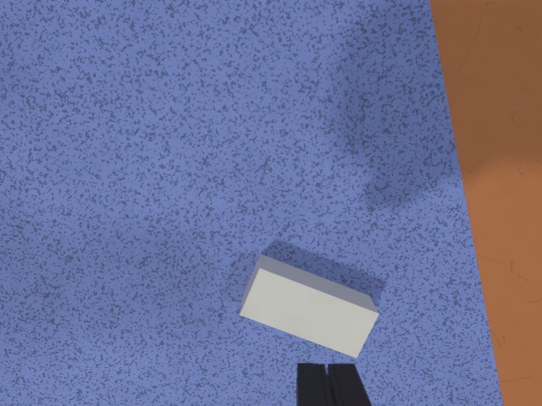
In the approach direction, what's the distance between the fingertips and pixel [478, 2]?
Moving straight along its axis, the tool tip reaches the level of pixel [478, 2] after 10.8 cm.

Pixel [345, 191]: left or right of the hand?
To center on pixel [345, 191], the arm must translate right.

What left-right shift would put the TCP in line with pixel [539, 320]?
For the fingers to line up with pixel [539, 320], the hand should shift 14.8 cm right.

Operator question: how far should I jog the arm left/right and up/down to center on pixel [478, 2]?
Aligning the claw with pixel [478, 2] in the gripper frame takes 9.1 cm right and 14.6 cm up.

